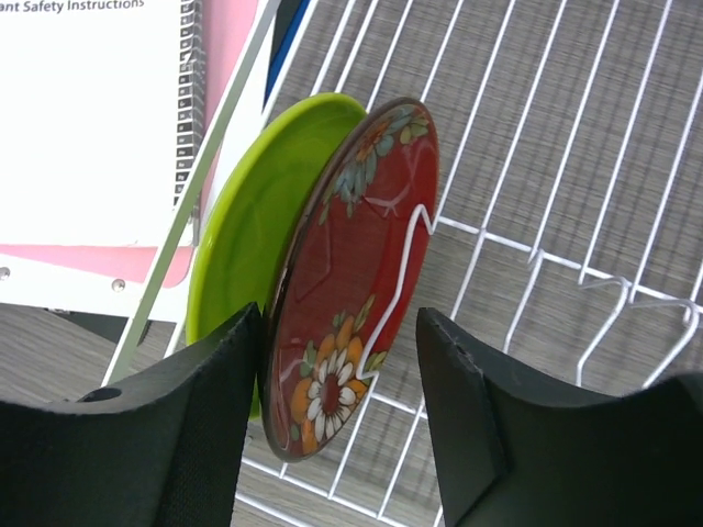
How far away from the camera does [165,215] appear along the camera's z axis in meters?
0.262

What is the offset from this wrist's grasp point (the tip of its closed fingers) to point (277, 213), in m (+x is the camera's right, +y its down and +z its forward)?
(-0.024, -0.037, 0.005)

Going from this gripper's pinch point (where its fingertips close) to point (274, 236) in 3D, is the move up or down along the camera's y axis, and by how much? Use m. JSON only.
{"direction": "up", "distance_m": 0.029}

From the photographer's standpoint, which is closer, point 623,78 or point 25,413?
point 25,413

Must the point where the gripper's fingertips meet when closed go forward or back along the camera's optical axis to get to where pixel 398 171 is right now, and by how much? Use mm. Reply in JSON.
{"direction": "forward", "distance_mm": 40}

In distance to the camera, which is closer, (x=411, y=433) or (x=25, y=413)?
(x=25, y=413)

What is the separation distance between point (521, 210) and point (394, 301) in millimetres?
108

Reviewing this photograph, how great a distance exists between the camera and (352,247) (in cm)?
17.8

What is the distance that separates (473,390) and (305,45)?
0.275m

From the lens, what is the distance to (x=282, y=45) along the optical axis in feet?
0.953

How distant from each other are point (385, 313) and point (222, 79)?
7.50 inches

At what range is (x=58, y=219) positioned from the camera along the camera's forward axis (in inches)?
10.41

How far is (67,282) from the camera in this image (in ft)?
0.867

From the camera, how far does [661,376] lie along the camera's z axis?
254mm

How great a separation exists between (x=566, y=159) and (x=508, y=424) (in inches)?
9.72

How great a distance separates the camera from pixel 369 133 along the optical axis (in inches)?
5.92

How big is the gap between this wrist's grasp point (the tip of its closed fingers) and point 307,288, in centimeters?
1.7

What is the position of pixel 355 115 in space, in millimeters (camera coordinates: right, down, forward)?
(1, -61, 176)

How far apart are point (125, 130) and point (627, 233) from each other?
319 mm

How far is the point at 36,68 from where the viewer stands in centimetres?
27.6

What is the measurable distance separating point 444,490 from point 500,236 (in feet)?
0.617

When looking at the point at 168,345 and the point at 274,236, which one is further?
the point at 168,345

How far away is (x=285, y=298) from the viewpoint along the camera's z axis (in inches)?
5.17

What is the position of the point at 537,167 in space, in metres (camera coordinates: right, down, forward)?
(0.117, -0.062, 0.272)

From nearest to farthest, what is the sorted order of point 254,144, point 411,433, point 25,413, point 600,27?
1. point 25,413
2. point 254,144
3. point 411,433
4. point 600,27

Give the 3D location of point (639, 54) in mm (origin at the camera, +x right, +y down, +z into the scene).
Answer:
(185, -137, 275)

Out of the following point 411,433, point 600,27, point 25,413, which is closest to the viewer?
point 25,413
